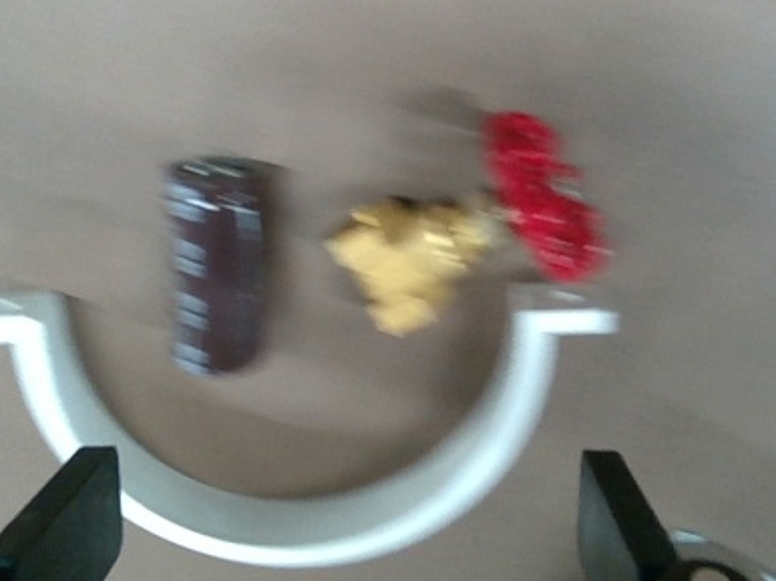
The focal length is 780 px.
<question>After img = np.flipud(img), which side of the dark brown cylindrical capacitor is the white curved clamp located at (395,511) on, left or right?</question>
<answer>right</answer>
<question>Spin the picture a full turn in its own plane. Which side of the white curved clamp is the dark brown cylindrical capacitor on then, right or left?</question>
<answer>left</answer>
